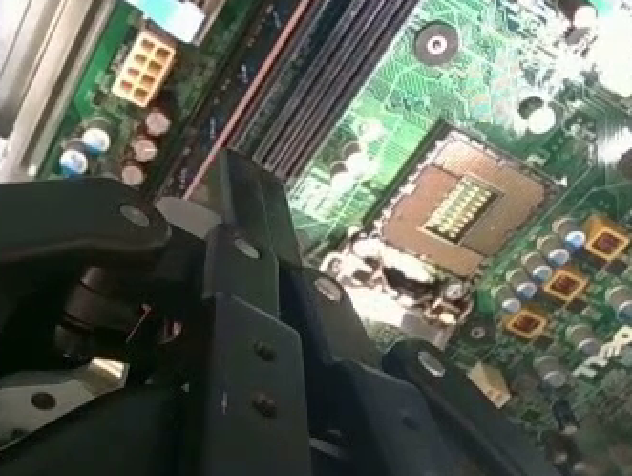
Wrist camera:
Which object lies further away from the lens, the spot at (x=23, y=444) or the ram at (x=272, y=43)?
the ram at (x=272, y=43)
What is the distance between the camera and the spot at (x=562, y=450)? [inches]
The depth is 11.7in.
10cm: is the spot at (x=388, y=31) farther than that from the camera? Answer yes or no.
Yes.
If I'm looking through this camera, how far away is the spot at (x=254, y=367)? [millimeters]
I'd say 87mm.
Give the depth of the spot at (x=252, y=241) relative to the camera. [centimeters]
Close to 12.5cm.
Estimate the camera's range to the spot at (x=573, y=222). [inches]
Around 9.5in.
